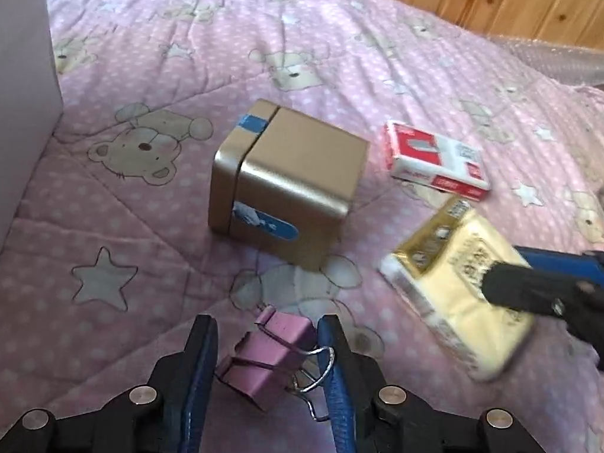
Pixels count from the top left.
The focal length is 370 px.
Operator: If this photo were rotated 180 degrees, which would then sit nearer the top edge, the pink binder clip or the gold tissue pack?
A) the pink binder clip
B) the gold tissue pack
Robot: A
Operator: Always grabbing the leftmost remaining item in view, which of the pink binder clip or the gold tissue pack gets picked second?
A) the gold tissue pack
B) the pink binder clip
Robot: A
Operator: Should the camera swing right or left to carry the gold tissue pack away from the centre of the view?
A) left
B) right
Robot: A
